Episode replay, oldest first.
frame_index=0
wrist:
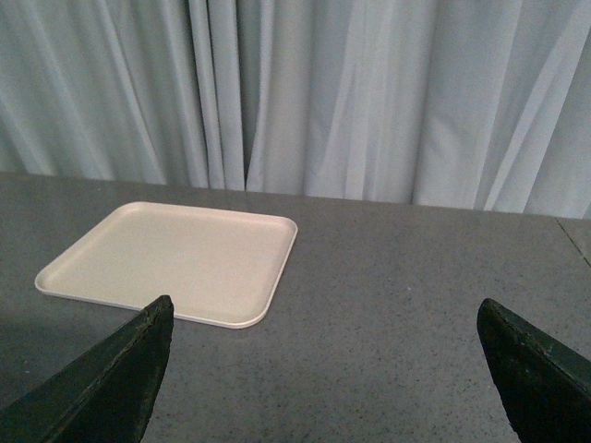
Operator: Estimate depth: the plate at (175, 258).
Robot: Around 20.1 inches
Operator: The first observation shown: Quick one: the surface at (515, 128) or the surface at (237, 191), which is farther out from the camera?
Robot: The surface at (237, 191)
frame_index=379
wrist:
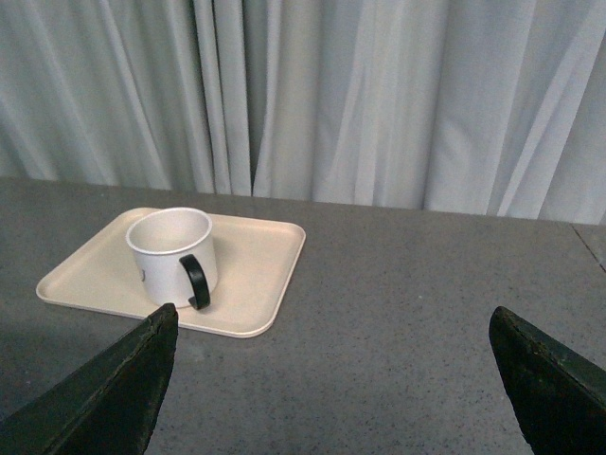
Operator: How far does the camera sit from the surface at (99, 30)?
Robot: Around 22.7 inches
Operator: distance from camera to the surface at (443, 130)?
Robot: Around 21.3 inches
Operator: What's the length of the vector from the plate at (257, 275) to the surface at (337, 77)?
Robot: Around 11.6 inches
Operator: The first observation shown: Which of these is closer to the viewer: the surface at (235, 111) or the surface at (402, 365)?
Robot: The surface at (402, 365)
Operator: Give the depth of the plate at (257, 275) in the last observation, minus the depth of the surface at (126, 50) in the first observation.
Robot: -3.6 inches
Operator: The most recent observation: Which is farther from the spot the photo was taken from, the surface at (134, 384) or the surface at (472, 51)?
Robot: The surface at (472, 51)
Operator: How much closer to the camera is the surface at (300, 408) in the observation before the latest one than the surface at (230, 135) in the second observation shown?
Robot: 11.6 inches
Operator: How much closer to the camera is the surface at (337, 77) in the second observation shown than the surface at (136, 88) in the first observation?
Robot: 3.6 inches
